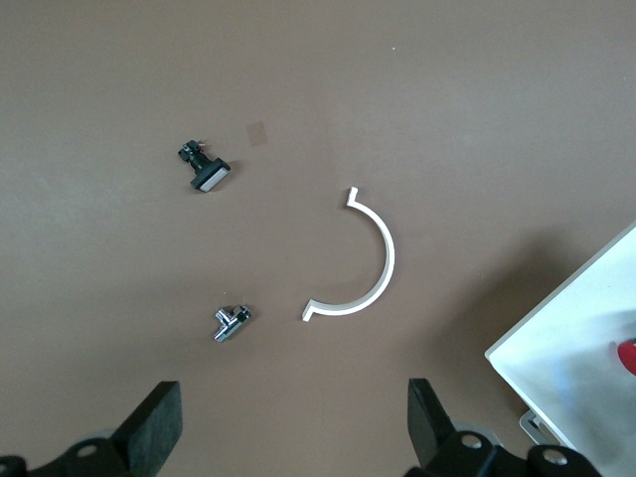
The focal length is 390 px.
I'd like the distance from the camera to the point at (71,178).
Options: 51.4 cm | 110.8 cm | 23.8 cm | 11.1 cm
51.4 cm
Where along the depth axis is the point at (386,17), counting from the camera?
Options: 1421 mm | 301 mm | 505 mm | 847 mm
505 mm
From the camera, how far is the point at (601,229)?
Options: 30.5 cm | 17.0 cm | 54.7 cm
54.7 cm
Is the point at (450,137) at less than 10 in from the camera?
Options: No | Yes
No
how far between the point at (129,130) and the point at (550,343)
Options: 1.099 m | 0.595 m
0.595 m
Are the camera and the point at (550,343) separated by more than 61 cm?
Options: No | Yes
No
